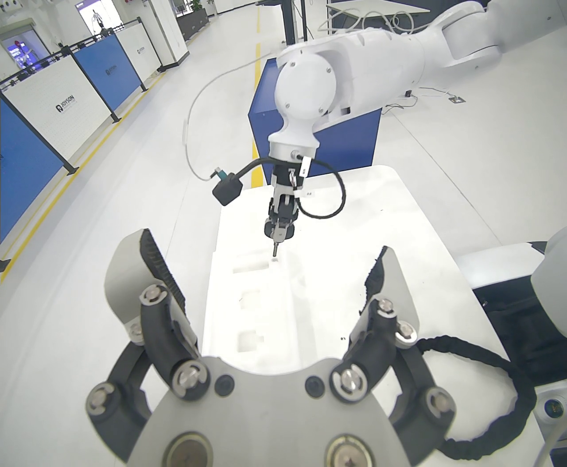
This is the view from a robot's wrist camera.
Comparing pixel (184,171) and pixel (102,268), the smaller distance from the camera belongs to pixel (102,268).
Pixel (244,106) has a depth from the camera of 8.9 ft.
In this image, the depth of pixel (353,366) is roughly 0.2 ft.
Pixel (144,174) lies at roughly 7.3 ft from the camera.
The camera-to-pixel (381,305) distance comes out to 0.3 ft.
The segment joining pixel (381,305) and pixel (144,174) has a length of 8.7 ft.
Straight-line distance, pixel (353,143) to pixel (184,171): 6.0 ft.
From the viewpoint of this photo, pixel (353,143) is 2.3 ft away.
